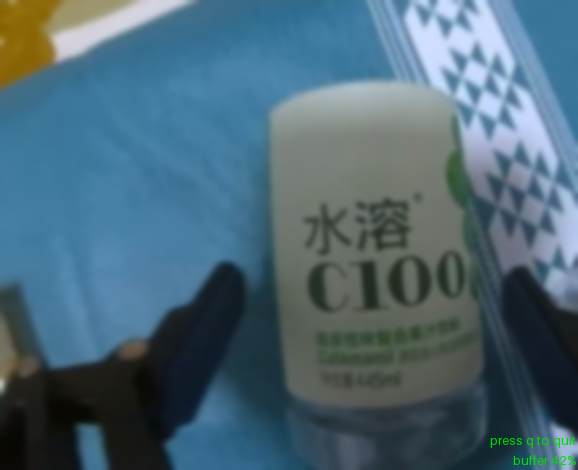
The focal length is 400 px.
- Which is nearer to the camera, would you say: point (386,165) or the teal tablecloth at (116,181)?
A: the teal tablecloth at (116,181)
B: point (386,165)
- B
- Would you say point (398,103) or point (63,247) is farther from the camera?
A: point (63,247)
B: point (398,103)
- A
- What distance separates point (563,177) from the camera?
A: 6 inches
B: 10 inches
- A
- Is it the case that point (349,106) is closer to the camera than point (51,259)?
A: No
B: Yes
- B
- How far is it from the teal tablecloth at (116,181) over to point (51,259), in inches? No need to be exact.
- 2 inches.
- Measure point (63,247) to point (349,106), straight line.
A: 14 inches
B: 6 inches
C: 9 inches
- B
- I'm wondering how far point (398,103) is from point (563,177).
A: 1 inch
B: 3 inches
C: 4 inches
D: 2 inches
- C
